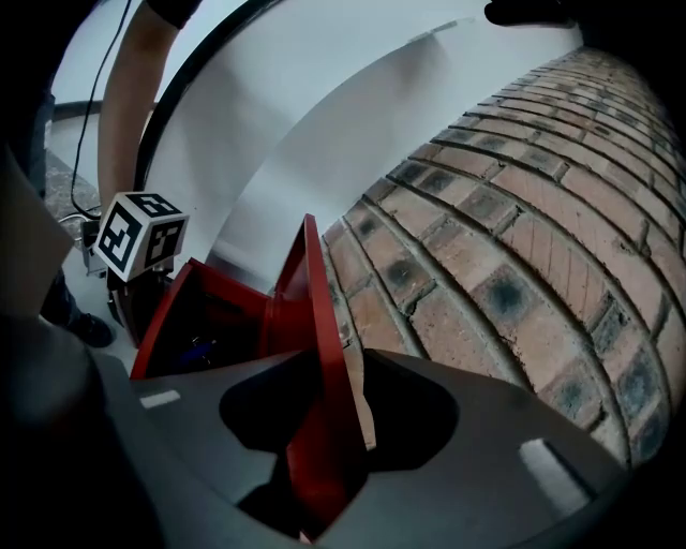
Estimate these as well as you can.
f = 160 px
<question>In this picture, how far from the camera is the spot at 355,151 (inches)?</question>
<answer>roughly 10.2 in</answer>
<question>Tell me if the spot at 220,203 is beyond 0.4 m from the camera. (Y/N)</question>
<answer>N</answer>
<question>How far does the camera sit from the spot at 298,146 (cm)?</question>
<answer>roughly 23.6 cm</answer>
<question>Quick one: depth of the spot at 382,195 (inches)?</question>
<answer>roughly 10.9 in</answer>
